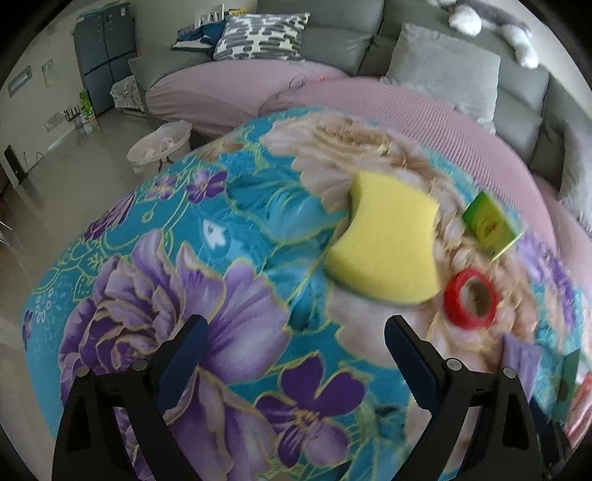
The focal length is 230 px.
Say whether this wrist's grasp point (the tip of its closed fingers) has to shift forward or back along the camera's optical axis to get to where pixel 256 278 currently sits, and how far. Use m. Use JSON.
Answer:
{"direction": "forward", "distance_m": 0.025}

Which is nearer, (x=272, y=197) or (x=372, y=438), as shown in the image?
(x=372, y=438)

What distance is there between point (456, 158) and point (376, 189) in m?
0.278

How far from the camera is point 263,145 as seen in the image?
0.774 ft

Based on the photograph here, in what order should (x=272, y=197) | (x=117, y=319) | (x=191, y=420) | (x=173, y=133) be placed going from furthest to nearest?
(x=173, y=133), (x=272, y=197), (x=117, y=319), (x=191, y=420)

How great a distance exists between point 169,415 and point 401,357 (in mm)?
137

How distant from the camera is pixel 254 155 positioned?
0.734 feet

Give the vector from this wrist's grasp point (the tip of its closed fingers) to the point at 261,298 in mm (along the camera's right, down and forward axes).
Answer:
(-22, -6, 19)

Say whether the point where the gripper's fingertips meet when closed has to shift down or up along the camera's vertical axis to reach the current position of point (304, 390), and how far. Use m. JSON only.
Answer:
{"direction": "down", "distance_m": 0.045}

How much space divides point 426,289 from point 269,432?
133mm

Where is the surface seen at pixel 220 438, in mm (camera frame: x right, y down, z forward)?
(-44, 109, 97)

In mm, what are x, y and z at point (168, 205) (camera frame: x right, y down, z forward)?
(-116, -46, 183)

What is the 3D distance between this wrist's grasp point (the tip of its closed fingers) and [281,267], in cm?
4.1

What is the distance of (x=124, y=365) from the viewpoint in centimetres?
10.9

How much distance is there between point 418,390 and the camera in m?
0.070

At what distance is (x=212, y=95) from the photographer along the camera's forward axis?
1.736 feet

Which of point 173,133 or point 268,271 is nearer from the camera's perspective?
point 268,271

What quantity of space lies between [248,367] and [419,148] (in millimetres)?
347

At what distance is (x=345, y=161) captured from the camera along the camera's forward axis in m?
0.225

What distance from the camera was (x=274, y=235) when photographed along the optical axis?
0.564ft

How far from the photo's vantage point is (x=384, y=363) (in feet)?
0.415

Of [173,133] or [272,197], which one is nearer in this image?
[272,197]

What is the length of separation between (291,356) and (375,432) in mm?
75

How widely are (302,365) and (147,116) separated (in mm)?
1330

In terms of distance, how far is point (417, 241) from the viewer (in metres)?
0.142

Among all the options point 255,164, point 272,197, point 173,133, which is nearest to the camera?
point 272,197

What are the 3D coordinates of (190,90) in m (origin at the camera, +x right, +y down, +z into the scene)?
(-0.357, -0.560, 0.566)
